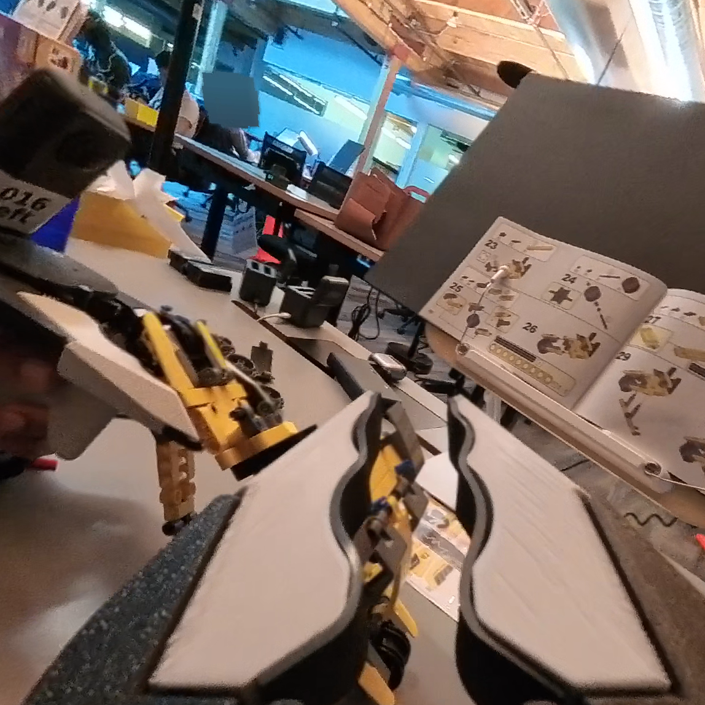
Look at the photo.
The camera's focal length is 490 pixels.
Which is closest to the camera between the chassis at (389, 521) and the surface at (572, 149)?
I'd say the chassis at (389, 521).
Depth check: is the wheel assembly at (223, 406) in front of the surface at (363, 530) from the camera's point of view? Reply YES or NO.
NO
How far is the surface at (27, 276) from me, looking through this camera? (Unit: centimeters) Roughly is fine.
About 26cm from the camera.
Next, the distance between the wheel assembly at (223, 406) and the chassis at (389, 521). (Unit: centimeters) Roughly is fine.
Somewhere around 10cm.
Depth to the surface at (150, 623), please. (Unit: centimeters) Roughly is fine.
About 7cm from the camera.
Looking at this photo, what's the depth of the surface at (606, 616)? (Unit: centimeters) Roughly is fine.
About 6cm.
